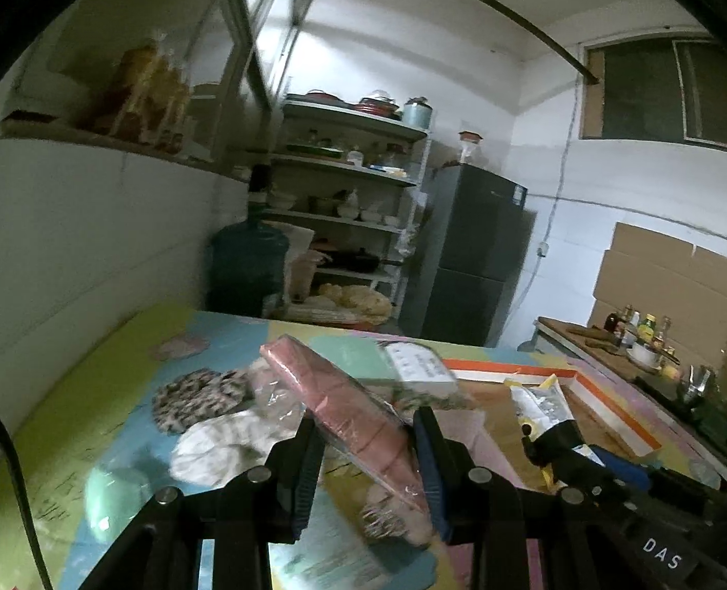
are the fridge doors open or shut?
shut

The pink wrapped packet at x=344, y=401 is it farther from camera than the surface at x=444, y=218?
no

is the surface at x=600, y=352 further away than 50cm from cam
yes

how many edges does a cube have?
a cube has 12 edges.

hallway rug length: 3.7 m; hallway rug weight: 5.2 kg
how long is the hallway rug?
the hallway rug is 3.7 m long.

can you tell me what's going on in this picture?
a robot gripper is holding a pink item in clear plastic over a colourful table of mixed items, with kitchen shelves and a fridge behind it.

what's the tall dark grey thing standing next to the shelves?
a fridge

